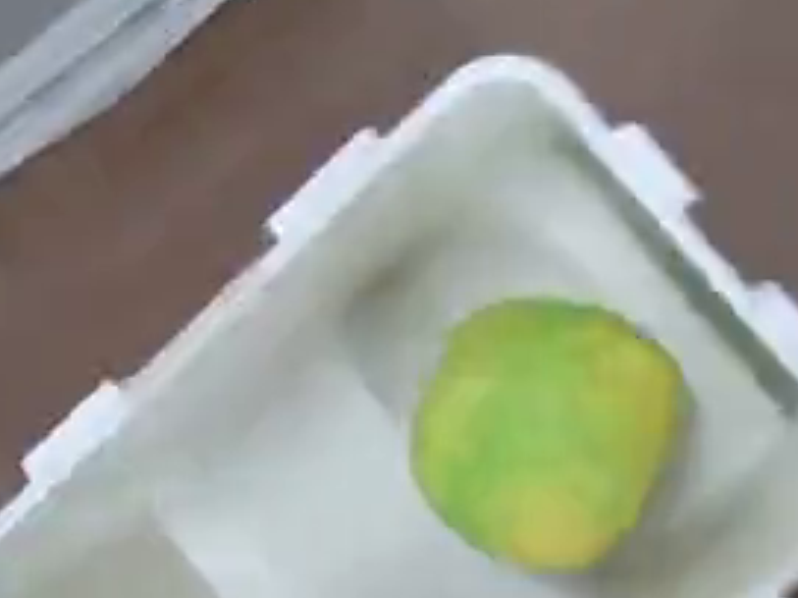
Not the pixel distance, the real one: how far is the green apple located at (549, 431) from the white plastic box located at (251, 290)?
a. 23 mm
b. 95 mm
c. 47 mm
b
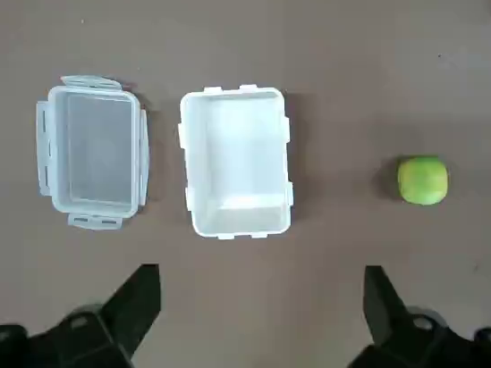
Not the pixel distance, the real one: how far is the apple located at (423, 181) from the white plastic box located at (234, 162)?
a. 317 mm
b. 611 mm
c. 85 mm
d. 164 mm
a
